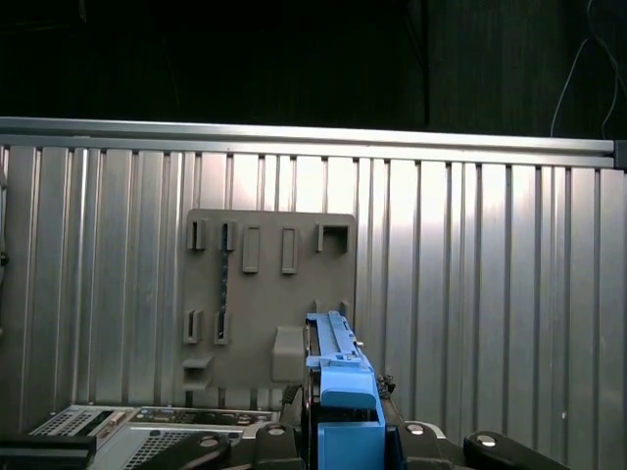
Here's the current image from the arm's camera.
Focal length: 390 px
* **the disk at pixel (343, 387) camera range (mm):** 120
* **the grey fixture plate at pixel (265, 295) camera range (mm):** 471
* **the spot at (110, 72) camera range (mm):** 1295
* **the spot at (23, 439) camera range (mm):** 341
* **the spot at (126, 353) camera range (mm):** 473
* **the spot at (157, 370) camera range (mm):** 474
